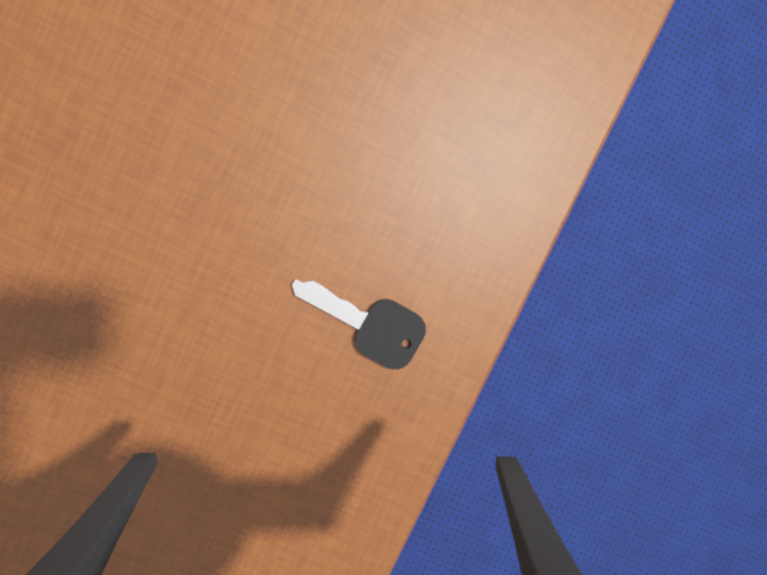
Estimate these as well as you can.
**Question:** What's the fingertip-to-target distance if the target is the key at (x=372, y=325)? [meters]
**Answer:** 0.075 m

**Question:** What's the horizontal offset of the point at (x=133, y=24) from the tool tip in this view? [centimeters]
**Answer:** Left by 7.6 cm

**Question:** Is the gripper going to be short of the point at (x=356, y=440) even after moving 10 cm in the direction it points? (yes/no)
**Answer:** No

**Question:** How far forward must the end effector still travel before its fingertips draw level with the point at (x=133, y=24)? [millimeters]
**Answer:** 101 mm

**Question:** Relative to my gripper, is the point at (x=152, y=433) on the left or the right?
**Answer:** Left

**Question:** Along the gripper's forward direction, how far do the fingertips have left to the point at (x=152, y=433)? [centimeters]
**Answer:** 5.5 cm

